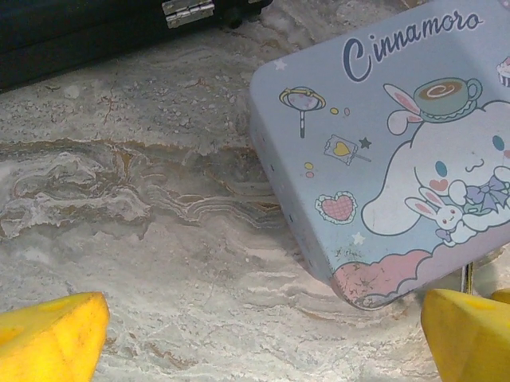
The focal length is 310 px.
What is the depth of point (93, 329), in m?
0.09
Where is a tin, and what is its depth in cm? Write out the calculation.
Position in the image: (398, 159)
Edge pixels: (364, 27), (455, 270)
Span in pixels = √((455 − 364)² + (270 − 27)²) = 259 px
Real span ≈ 12.8 cm
Depth = focal length × real span / span in pixels = 310 × 12.8 / 259 = 15.3 cm
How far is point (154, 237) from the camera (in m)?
0.21
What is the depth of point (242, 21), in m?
0.24
